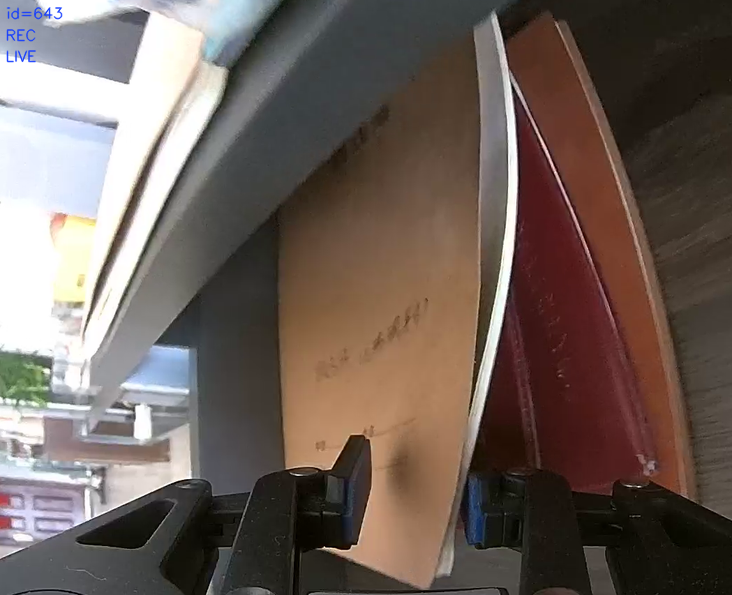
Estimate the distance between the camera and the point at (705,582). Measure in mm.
approximately 53 millimeters
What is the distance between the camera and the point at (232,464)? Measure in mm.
approximately 260 millimeters
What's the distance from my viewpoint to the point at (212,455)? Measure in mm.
approximately 257 millimeters
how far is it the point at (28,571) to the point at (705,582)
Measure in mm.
approximately 99 millimeters
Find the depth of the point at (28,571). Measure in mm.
approximately 57 millimeters
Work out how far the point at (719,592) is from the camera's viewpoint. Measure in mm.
approximately 50 millimeters
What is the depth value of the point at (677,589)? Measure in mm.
approximately 53 millimeters
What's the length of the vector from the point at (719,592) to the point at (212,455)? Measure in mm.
approximately 249 millimeters
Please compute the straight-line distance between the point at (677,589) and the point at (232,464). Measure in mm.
approximately 242 millimeters
